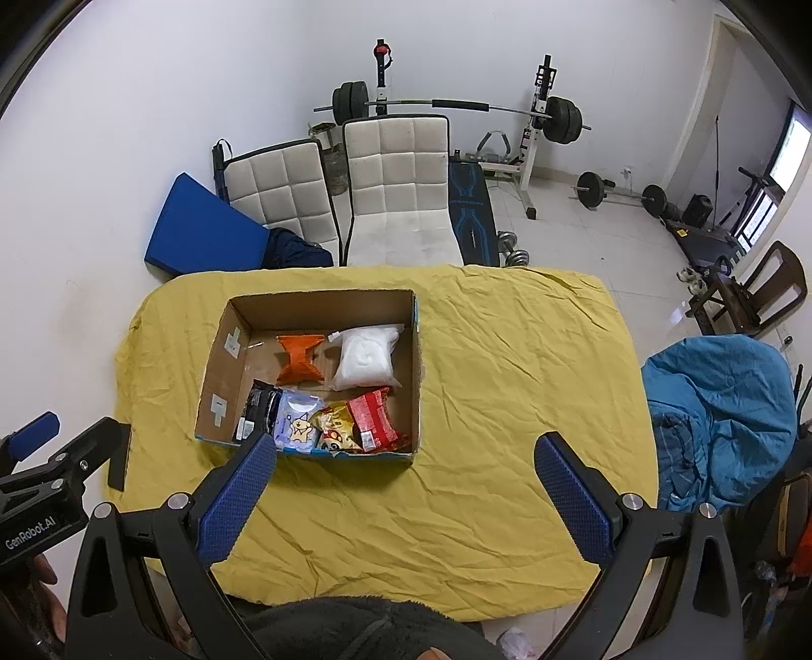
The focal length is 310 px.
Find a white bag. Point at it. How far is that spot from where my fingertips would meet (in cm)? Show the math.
Where the fingertips would meet: at (405, 431), depth ≈ 12.9 cm
White bag: at (365, 365), depth ≈ 47.3 cm
Ahead = object depth − fingertip depth = 47.3 − 12.9 = 34.4 cm
Right of the fingertips ≈ -5.9 cm
Down from the fingertips ≈ -0.6 cm
Total distance = √(ahead² + right² + down²) = √(34.4² + (-5.9)² + (-0.6)²) = 34.9 cm
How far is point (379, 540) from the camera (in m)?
0.401
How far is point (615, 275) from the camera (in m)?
1.597
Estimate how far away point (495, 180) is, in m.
2.049
